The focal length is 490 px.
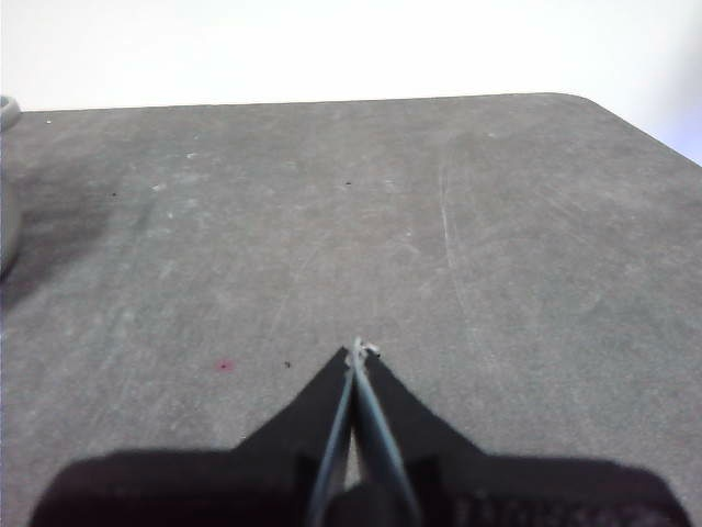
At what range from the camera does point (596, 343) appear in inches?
12.02

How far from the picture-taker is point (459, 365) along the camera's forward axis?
0.29m

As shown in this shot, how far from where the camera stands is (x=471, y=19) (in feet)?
2.21

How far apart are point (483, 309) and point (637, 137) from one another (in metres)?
0.41

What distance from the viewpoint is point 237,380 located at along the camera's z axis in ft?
0.92

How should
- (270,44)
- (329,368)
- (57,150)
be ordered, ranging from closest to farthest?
1. (329,368)
2. (57,150)
3. (270,44)

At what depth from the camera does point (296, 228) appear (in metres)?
0.42

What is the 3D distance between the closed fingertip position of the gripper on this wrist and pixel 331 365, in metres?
0.02

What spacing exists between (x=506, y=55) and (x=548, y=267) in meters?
0.45

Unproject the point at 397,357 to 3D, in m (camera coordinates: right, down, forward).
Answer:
(0.023, 0.057, 0.296)

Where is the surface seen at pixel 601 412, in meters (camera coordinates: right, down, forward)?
(0.128, 0.080, 0.263)

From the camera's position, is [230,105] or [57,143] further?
[230,105]

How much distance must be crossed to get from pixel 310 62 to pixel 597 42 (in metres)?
0.41

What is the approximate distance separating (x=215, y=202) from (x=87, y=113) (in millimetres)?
357

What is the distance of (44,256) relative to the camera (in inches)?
15.24

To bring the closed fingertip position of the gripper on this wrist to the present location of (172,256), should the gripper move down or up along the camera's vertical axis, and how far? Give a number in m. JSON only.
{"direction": "up", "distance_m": 0.030}

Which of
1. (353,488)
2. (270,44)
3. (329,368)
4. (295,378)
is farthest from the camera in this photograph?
(270,44)

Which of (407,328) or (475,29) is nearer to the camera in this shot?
(407,328)

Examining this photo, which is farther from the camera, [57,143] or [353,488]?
[57,143]

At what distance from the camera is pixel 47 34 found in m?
0.64

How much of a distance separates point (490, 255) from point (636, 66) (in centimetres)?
53.5

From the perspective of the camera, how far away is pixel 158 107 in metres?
0.71

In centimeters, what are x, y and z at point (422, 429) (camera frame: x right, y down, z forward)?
(1.1, 2.9, 8.7)

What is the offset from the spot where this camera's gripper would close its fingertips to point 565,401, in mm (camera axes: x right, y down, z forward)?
(111, 49, 135)

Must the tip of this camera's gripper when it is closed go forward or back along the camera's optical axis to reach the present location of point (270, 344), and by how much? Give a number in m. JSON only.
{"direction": "forward", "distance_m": 0.172}

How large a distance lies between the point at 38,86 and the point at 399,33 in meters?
0.49

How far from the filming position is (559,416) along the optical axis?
0.854 feet
